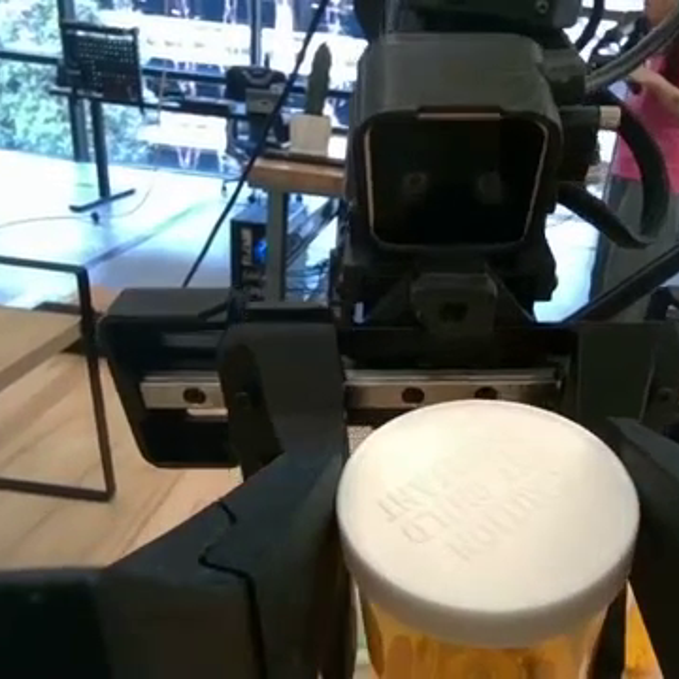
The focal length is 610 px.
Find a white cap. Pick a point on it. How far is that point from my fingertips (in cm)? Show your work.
Where the fingertips would meet: at (472, 452), depth ~ 11.0 cm
White cap: at (491, 506), depth ~ 8.9 cm
Ahead = object depth - fingertip depth = 8.9 - 11.0 = -2.1 cm
Right of the fingertips ~ 0.1 cm
Down from the fingertips ~ 0.4 cm
Straight-line distance = sqrt(ahead**2 + right**2 + down**2) = sqrt((-2.1)**2 + 0.1**2 + 0.4**2) = 2.1 cm
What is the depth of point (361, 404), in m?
0.17
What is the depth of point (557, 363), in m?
0.17
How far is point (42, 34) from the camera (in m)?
3.84
